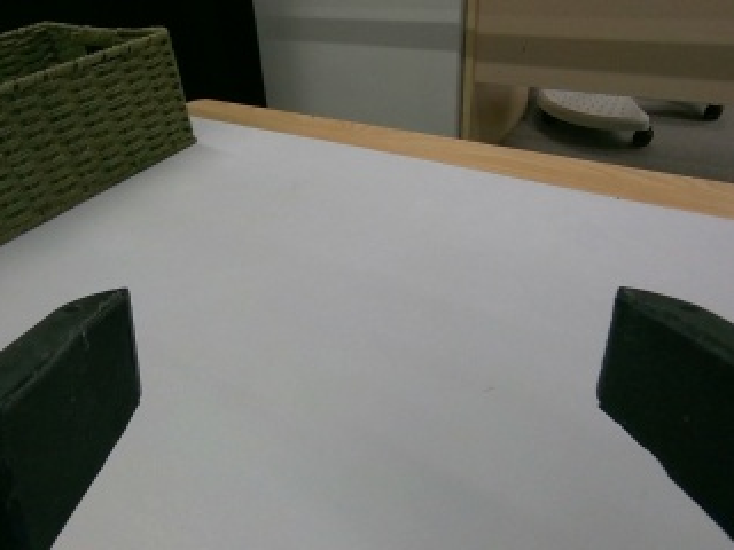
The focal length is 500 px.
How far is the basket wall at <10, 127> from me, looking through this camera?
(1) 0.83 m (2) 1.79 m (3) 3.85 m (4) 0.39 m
(4) 0.39 m
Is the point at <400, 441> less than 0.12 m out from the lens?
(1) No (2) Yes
(1) No
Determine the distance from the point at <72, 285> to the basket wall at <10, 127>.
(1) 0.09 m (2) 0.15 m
(2) 0.15 m
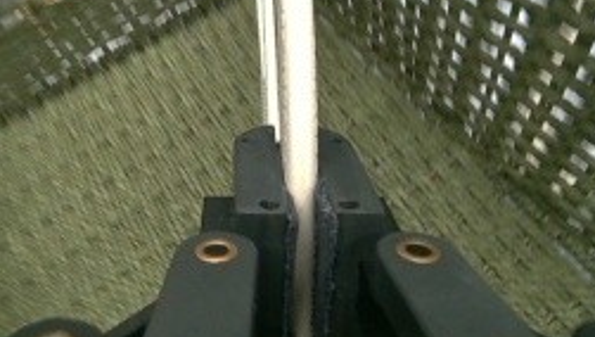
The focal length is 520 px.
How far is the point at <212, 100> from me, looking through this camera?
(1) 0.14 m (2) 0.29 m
(2) 0.29 m
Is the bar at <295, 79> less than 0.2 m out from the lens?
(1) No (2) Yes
(2) Yes
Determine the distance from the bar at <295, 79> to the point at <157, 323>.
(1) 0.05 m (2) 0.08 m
(1) 0.05 m
